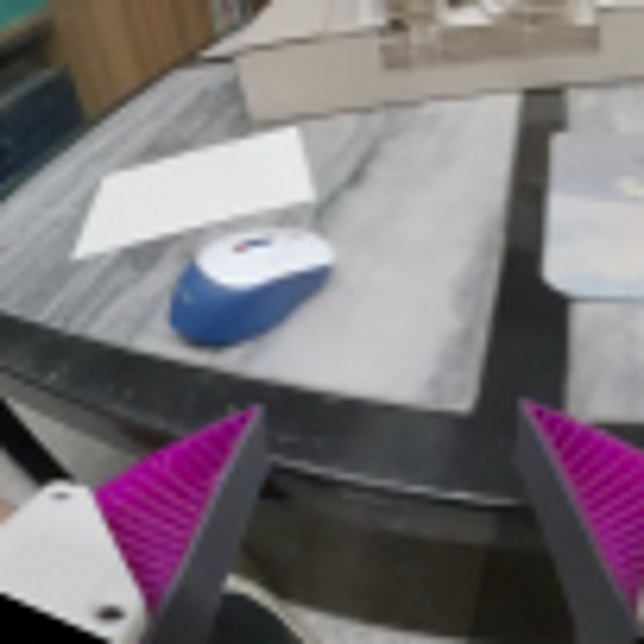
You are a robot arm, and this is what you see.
- Let me know the depth of the spot at (x=514, y=243). In metres, please.
- 0.339 m from the camera.
- Is the spot at (x=590, y=527) less than 0.06 m away from where the picture was taken? Answer yes or no.
- no
- What is the depth value of the spot at (x=584, y=539)? In metres, please.
- I'd say 0.096 m.
- Say the depth of the spot at (x=394, y=558). In metres, please.
- The depth is 0.654 m.
- Less than 0.14 m between the lens and the spot at (x=495, y=312)? Answer yes or no.
- no
- Is the spot at (x=483, y=85) farther from the camera than the spot at (x=577, y=192)? Answer yes or no.
- yes
- Please give distance of the spot at (x=514, y=243) from the spot at (x=590, y=527). In metres, please.
- The distance is about 0.272 m.
